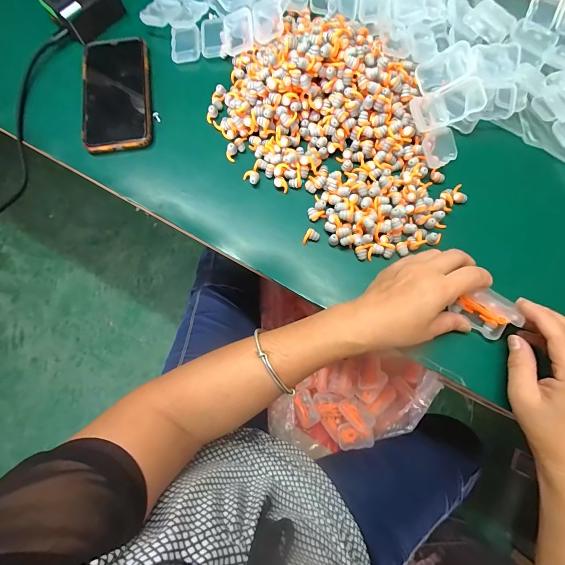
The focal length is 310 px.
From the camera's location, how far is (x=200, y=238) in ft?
1.12

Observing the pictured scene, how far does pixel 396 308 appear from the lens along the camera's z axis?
27.2 cm

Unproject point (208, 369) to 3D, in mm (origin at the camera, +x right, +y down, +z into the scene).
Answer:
(-66, 77, 278)

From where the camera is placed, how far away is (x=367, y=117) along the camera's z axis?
34.6 cm

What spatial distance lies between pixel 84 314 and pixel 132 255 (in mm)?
249

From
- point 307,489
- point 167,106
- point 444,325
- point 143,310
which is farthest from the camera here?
point 143,310

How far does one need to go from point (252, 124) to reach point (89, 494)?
0.36 meters

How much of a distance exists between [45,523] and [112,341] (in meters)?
0.96

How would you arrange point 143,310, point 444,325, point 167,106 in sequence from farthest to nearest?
point 143,310 → point 167,106 → point 444,325

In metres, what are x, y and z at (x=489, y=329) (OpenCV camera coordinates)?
(0.205, 0.047, 0.310)

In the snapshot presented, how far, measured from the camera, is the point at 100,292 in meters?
1.04

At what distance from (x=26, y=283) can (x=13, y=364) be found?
0.908ft

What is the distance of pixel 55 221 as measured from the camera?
110.1 cm

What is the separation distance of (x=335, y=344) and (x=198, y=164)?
259 mm

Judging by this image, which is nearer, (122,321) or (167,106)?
(167,106)

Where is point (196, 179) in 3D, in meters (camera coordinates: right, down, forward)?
(-0.099, -0.119, 0.362)

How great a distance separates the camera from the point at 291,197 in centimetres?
35.5

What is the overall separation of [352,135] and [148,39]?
0.970 feet

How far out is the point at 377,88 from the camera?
0.33m

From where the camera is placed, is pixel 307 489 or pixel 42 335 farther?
pixel 42 335

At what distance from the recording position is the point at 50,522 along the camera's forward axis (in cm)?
17.1

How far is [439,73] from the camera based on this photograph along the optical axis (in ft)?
1.23

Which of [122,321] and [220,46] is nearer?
[220,46]
